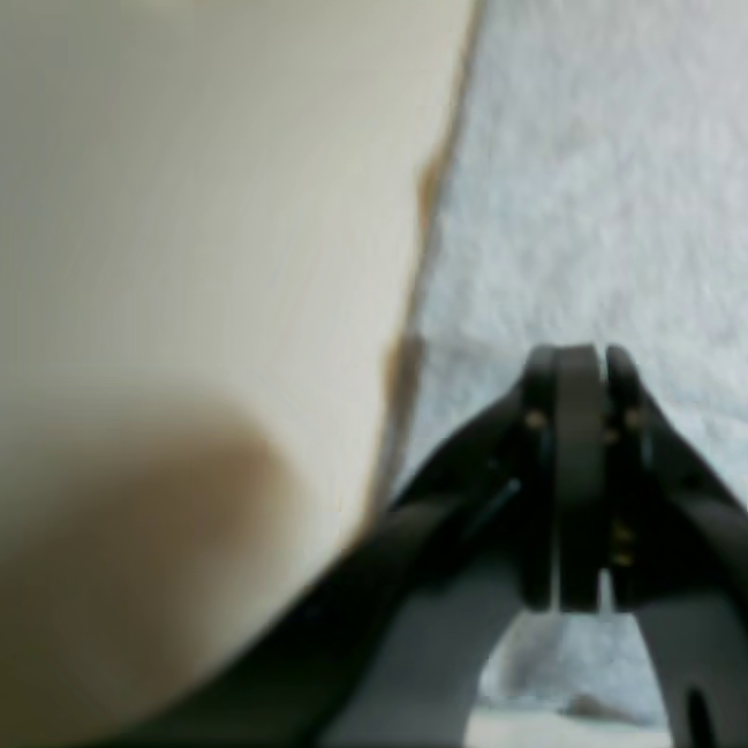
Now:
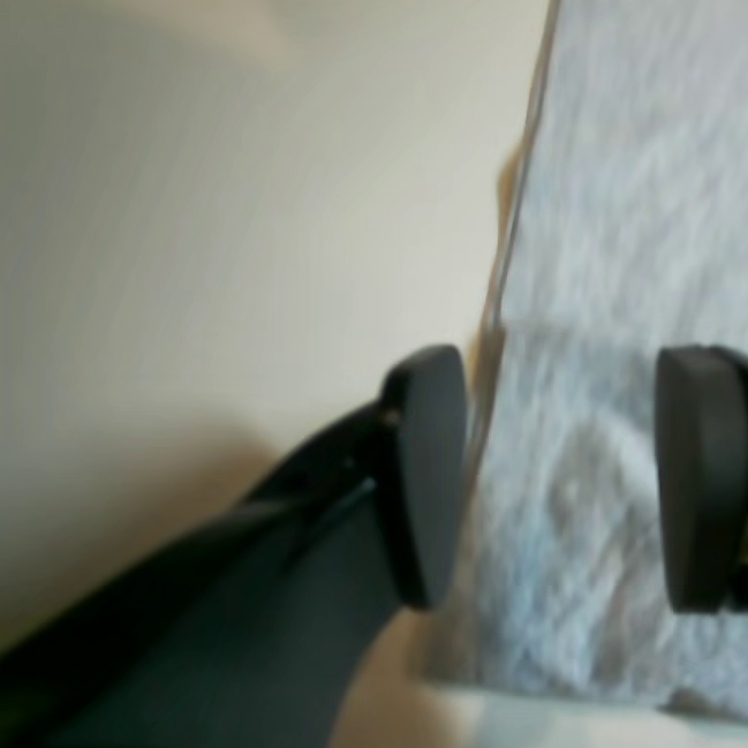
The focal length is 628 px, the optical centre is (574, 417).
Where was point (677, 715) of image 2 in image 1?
[574, 717]
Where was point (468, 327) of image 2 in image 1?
[385, 336]
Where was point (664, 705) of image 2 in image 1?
[563, 709]
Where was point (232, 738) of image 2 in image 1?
on the gripper
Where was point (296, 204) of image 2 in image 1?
[193, 184]
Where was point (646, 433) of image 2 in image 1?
hidden
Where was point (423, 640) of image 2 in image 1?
hidden
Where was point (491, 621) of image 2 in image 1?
hidden
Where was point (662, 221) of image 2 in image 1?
[578, 242]
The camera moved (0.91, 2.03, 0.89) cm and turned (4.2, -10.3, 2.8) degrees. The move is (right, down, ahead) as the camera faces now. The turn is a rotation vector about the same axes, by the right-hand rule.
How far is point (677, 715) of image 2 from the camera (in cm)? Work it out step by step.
Same point in image 1: (574, 717)
Lens distortion: small
Without the rotation = (574, 717) rotated by (-4.2, 10.3, -2.8) degrees = (707, 779)
Shift in y = 779 - 715 = 64 px
Pixels from centre = 779 - 417 = 362 px
Depth = (focal length · move down - pixels from centre · move ahead) / shift = (628 · 2.03 - 362 · 0.89) / 64 = (1274.84 - 322.18) / 64 = 952.66 / 64 = 14.9 cm
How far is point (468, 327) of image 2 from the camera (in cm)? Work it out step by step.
Same point in image 1: (385, 336)
Lens distortion: small
Without the rotation = (385, 336) rotated by (-4.2, 10.3, -2.8) degrees = (501, 391)
Shift in y = 391 - 327 = 64 px
Pixels from centre = 391 - 417 = -26 px
Depth = (focal length · move down - pixels from centre · move ahead) / shift = (628 · 2.03 - (-26) · 0.89) / 64 = (1274.84 - (-23.14)) / 64 = 1297.98 / 64 = 20.3 cm
